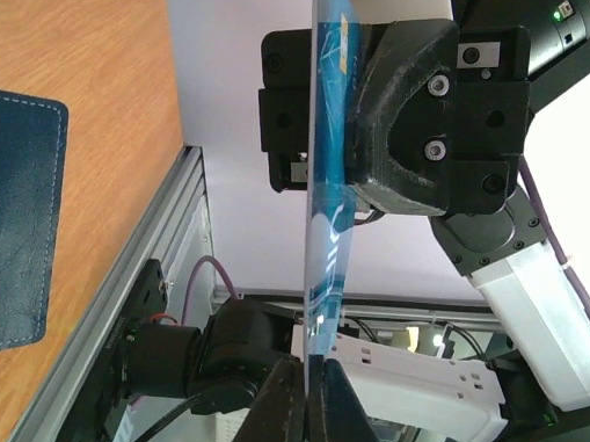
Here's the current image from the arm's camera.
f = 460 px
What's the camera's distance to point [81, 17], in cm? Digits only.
31.0
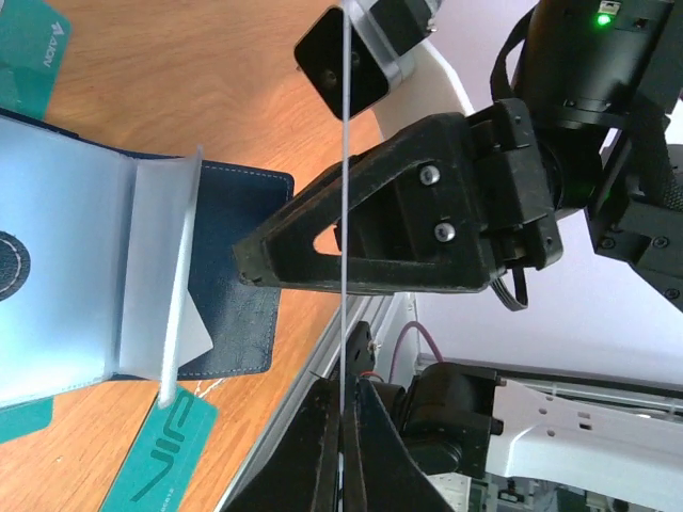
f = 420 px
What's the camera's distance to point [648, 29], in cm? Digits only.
17.0
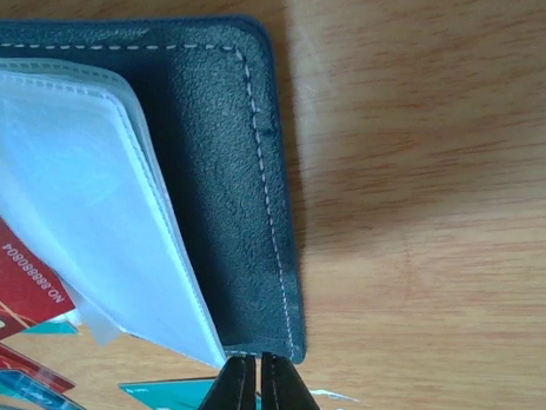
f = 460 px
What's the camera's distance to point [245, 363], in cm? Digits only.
8.6
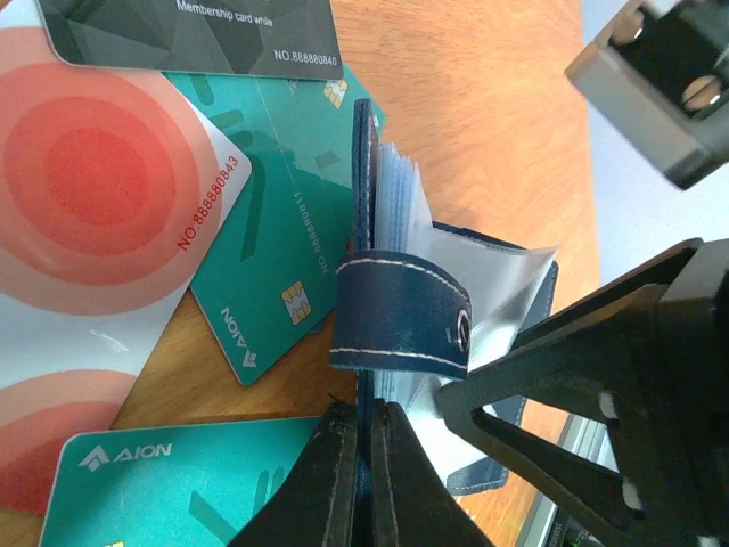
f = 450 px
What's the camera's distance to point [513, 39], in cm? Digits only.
27.2
